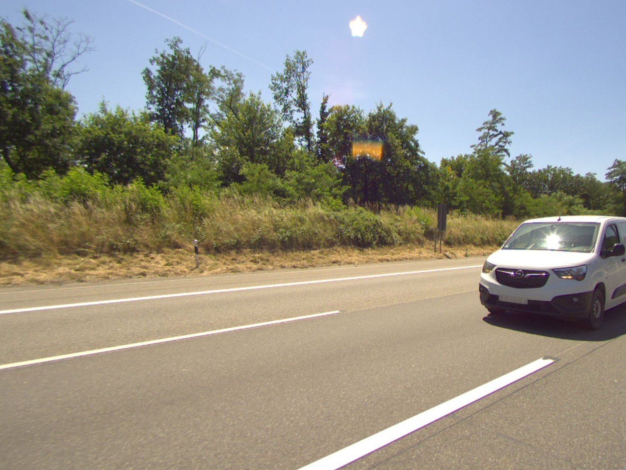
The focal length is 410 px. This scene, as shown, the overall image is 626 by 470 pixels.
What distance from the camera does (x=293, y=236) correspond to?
1887cm

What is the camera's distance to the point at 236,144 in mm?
29146

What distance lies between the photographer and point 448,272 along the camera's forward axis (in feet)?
46.3

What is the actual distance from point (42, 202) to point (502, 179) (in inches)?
1957

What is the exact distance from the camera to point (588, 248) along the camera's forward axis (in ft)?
21.4

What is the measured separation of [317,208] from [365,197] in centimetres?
1769

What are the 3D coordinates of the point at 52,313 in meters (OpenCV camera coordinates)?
(-4.58, 1.34, 7.54)

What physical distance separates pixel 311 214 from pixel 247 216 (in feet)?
11.2

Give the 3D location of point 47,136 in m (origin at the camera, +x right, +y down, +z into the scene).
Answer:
(-14.68, -5.29, 23.60)

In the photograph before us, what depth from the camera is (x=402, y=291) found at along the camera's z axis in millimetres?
9788

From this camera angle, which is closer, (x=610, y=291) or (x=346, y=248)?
(x=610, y=291)

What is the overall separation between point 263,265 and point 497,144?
4774cm

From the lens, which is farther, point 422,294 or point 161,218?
point 161,218

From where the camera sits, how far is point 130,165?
24.2 metres

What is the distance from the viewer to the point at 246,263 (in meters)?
15.5

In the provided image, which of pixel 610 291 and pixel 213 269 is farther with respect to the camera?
pixel 213 269

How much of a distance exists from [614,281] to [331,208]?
17.3 meters

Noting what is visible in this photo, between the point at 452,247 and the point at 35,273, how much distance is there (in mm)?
20854

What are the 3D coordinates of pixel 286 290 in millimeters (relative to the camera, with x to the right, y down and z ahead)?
(-641, 1304, 10159)

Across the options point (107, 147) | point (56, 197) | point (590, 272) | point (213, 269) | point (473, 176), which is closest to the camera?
point (590, 272)

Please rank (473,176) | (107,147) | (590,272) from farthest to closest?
(473,176)
(107,147)
(590,272)

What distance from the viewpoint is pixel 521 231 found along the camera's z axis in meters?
7.90

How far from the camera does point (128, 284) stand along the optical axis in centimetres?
1156
